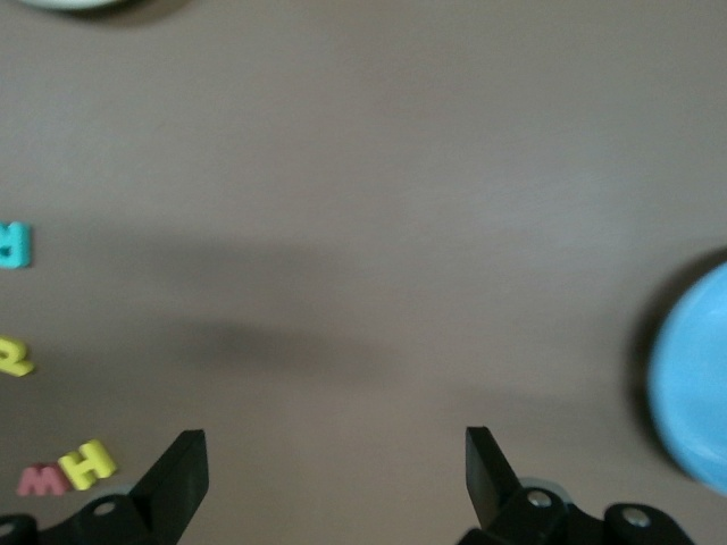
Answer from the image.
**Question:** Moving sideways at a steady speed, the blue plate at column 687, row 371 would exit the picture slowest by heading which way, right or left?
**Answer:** left

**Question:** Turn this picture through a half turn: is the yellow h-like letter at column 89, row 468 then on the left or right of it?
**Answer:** right

